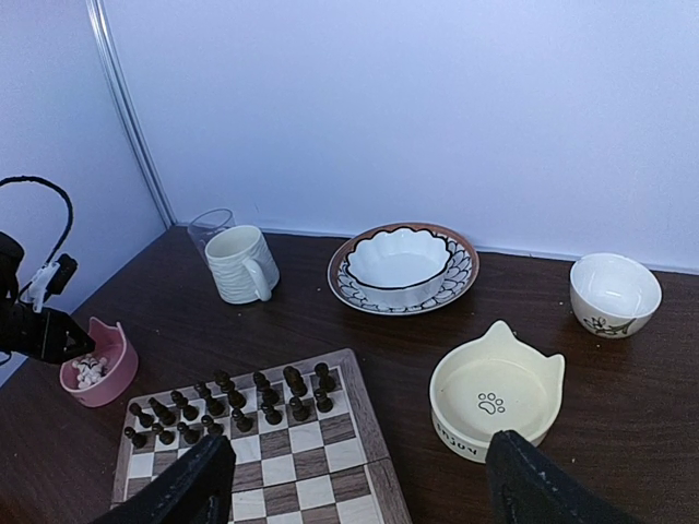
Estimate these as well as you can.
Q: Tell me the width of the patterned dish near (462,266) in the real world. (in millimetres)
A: 202 millimetres
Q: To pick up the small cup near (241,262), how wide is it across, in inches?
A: 3.6 inches
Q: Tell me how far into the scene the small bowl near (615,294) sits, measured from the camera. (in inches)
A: 15.2 inches
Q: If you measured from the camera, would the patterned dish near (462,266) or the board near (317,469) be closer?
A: the board
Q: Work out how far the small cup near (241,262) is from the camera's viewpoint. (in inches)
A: 19.8 inches
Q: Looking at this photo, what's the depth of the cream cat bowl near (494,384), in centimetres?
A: 34.8 centimetres
